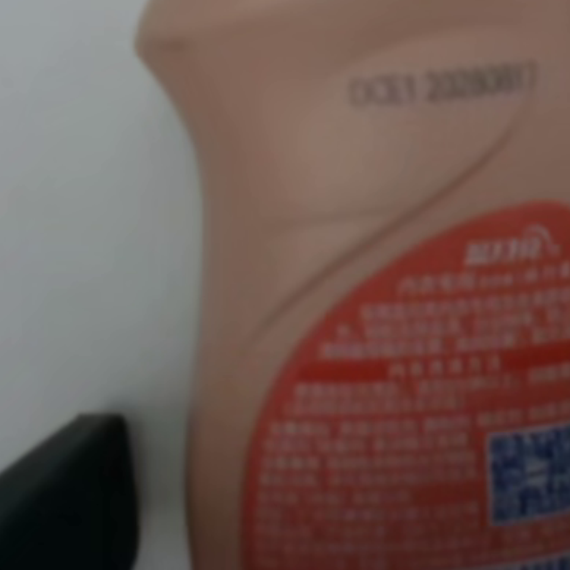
left/right + up/down from the gripper's centerline to the bottle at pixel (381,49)
Measure in inches. Just the number. Positive means right and down.

(-0.3, -2.2)

